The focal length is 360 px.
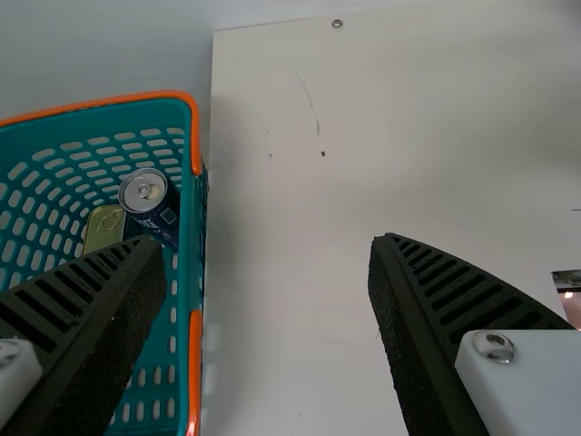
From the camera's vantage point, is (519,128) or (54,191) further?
(54,191)

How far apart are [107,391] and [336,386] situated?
24.9cm

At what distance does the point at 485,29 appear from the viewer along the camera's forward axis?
0.443m

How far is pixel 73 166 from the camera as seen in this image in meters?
0.463

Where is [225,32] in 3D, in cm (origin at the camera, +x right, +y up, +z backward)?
(-9.0, 24.9, -48.6)

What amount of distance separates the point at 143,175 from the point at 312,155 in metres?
0.185

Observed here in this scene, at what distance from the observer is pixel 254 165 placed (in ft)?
1.281

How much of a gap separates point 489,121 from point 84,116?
1.498 feet

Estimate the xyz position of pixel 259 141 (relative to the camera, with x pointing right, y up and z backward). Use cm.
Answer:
(-3.6, 8.1, -40.4)

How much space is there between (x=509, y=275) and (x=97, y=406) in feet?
1.113

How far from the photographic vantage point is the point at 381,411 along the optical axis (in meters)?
0.281

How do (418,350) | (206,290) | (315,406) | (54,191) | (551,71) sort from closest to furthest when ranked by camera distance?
(418,350) → (315,406) → (206,290) → (551,71) → (54,191)

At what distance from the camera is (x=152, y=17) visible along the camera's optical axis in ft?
1.529

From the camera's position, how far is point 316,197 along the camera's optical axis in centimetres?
36.7

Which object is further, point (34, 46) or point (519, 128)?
point (34, 46)

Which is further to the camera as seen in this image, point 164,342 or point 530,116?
point 164,342

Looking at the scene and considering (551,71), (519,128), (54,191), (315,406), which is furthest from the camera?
(54,191)

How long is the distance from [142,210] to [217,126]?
0.429 feet

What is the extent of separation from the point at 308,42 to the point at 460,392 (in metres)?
0.474

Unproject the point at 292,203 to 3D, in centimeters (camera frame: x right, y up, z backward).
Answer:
(0.2, 0.9, -36.6)

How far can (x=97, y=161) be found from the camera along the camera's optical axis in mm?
464

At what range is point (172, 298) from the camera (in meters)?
0.482

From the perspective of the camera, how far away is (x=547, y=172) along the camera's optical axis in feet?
1.161
